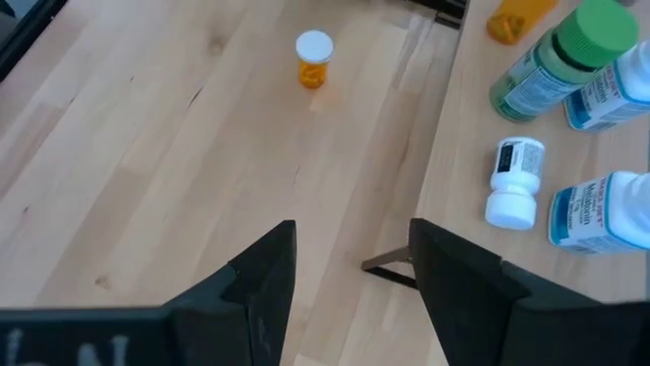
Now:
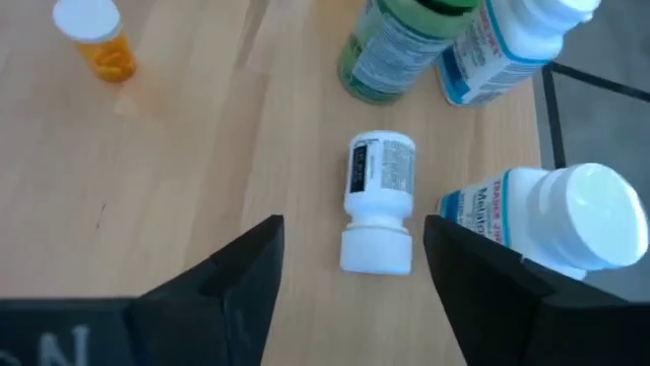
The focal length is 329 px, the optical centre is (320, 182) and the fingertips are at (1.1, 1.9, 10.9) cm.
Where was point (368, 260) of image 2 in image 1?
[505, 213]
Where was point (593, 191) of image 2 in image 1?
out of view
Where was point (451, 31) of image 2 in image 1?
[584, 79]
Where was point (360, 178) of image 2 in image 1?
[506, 163]
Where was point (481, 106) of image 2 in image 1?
[598, 131]
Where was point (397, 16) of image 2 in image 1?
[547, 69]
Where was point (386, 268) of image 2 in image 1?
[517, 220]
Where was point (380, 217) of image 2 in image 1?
[518, 187]
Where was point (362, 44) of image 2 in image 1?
[516, 82]
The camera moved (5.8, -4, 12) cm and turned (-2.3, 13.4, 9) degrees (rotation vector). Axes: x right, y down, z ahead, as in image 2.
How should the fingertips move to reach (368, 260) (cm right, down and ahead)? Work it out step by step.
Same point in image 1: (505, 213)
Lens distortion: small
With the camera's turn undone = (505, 213) rotated by (2.3, -13.4, -9) degrees = (415, 177)
Shift in y = 177 - 260 = -83 px
Pixels from centre = 177 - 182 = -5 px
Depth = (focal length × move down - pixels from centre × move ahead) / shift = (329 × (-4) - (-5) × 12) / (-83) = (-1316 - (-60)) / (-83) = -1256 / (-83) = 15.1 cm
Right of the camera = (x - centre x) × depth / focal length = (368 - 320) × 15.1 / 329 = 2.2 cm
Down from the camera = (y - centre y) × depth / focal length = (260 - 182) × 15.1 / 329 = 3.6 cm
From the fingertips = (right, down, depth) - fingertips = (2.2, 3.6, 15.1) - (1.1, 1.9, 10.9) = (1.1, 1.7, 4.2) cm
If I closed now, would that point be between the fingertips? no
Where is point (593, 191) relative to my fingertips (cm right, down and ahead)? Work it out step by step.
Same point in image 1: out of view, so can't triangulate
Depth by eye ≈ 11.6 cm
Right of the camera ≈ 9.8 cm
Down from the camera ≈ 0.3 cm
From the fingertips = (right, down, depth) - fingertips = (9.8, 0.3, 11.6) - (1.1, 1.9, 10.9) = (8.7, -1.6, 0.7) cm
If I closed now, would that point be between the fingertips? no
